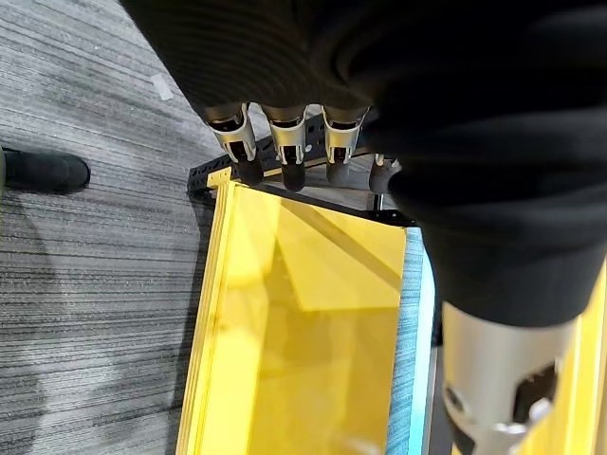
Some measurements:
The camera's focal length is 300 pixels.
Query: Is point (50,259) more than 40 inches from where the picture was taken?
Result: No.
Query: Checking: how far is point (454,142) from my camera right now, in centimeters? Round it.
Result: Approximately 5 centimeters.
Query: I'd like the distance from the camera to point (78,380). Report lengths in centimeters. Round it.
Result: Approximately 48 centimeters.
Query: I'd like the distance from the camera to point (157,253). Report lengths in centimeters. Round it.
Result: Approximately 54 centimeters.
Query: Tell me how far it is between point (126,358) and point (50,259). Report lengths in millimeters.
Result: Approximately 203 millimeters.
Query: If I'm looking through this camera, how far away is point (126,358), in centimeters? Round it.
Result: Approximately 52 centimeters.
